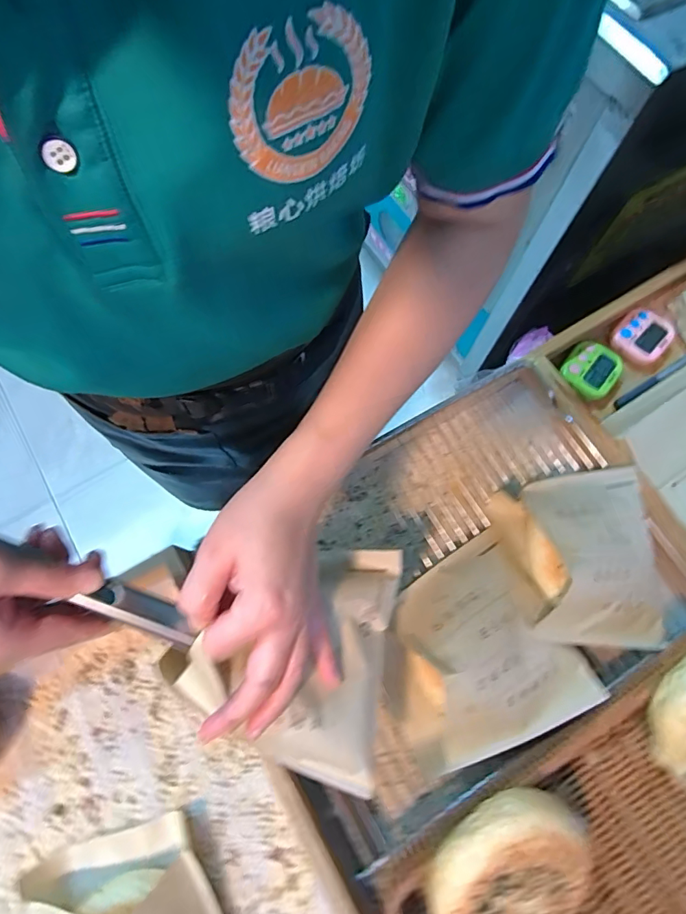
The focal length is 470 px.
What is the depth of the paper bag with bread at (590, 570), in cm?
41.1
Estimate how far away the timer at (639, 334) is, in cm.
55.6
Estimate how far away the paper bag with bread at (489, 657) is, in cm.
37.8
